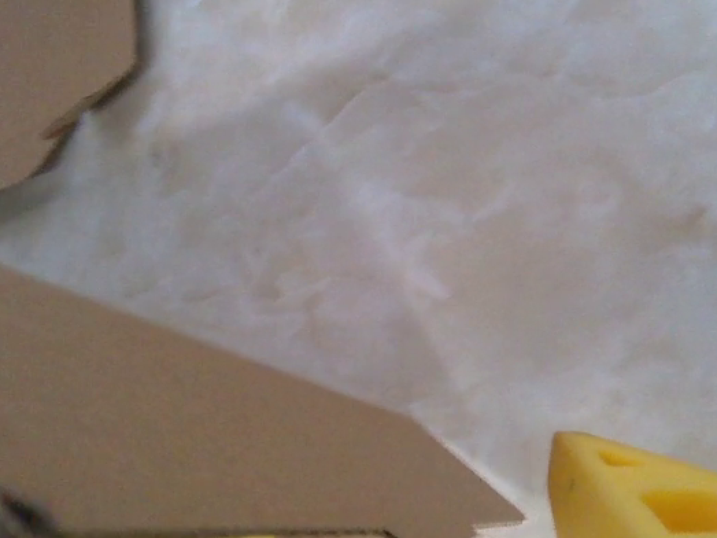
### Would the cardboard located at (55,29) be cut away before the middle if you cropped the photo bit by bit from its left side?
yes

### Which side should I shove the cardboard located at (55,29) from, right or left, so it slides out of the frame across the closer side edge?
right

